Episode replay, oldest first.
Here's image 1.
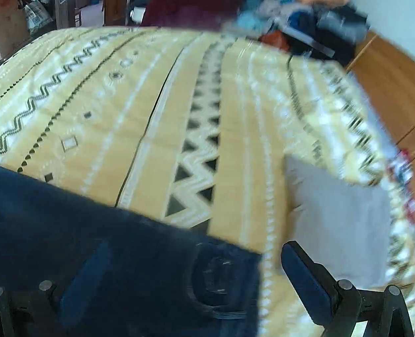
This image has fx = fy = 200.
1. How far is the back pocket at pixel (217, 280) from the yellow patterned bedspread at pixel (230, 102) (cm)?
50.1cm
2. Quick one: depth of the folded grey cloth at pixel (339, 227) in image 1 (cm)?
39.2cm
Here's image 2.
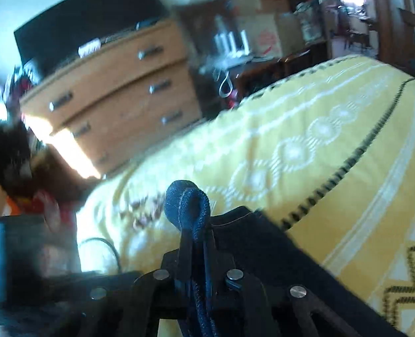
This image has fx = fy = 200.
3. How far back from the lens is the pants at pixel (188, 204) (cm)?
13.4cm
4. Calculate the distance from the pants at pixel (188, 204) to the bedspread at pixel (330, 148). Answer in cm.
26.8cm
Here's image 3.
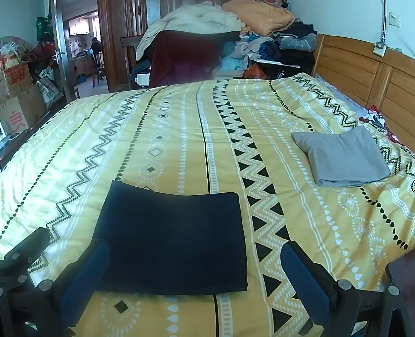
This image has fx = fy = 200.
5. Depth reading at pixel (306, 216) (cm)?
45.8cm
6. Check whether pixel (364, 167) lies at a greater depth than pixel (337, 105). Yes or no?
no
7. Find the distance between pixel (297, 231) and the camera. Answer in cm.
42.3cm
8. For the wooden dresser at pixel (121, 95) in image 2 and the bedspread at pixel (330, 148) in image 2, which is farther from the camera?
the wooden dresser
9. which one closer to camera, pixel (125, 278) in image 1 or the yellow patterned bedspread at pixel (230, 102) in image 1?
pixel (125, 278) in image 1
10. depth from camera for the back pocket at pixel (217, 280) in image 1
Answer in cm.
31.6cm
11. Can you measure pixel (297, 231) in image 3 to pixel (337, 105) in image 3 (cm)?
74.0cm
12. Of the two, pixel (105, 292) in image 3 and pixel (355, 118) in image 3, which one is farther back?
pixel (355, 118) in image 3
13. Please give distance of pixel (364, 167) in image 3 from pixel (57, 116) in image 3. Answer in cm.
156.4cm
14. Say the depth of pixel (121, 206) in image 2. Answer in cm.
32.0cm
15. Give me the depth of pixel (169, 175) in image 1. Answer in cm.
42.1cm
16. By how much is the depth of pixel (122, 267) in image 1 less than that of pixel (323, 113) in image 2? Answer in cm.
6.8cm
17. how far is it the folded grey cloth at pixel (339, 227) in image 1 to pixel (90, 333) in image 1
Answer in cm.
54.8cm
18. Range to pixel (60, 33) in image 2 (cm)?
66.0cm
